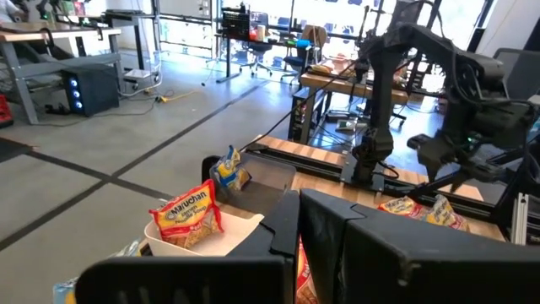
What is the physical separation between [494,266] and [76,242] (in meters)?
1.93

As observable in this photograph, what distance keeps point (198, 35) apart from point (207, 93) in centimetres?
153.3

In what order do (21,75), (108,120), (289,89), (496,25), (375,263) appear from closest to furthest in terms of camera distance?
(375,263) < (21,75) < (108,120) < (496,25) < (289,89)

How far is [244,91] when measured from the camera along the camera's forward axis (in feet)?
14.22

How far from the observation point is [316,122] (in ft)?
8.74

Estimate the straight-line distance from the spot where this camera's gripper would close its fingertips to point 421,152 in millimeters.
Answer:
550

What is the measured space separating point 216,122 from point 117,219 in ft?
5.54

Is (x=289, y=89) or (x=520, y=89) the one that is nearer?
(x=520, y=89)

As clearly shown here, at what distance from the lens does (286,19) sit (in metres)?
4.36

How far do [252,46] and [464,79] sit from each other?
176.24 inches

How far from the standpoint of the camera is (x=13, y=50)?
2.32m

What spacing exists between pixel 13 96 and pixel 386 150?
3.53 m

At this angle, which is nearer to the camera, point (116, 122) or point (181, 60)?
point (116, 122)

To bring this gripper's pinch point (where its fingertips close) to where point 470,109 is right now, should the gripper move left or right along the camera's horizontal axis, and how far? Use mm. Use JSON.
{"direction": "right", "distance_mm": 349}

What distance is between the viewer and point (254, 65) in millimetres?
4904

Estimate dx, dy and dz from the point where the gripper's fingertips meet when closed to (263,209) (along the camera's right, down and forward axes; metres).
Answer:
(-0.032, 0.117, 0.563)

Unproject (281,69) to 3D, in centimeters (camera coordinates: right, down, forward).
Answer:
(15.5, -152.5, 490.8)

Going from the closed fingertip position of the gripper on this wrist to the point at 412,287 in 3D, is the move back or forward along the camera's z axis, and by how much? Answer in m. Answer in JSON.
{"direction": "back", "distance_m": 0.073}

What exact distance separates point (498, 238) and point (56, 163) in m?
2.72

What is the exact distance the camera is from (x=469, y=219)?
0.74 m

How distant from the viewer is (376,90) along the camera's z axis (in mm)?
712

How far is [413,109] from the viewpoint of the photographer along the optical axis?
406.8cm

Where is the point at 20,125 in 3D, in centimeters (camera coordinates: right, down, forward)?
(-245.7, -28.4, 263.1)

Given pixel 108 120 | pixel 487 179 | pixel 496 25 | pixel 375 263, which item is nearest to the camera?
pixel 375 263

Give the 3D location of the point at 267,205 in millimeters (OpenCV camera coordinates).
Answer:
(-12, 127, 679)

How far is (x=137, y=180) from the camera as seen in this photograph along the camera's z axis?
81.32 inches

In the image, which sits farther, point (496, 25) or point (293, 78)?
point (293, 78)
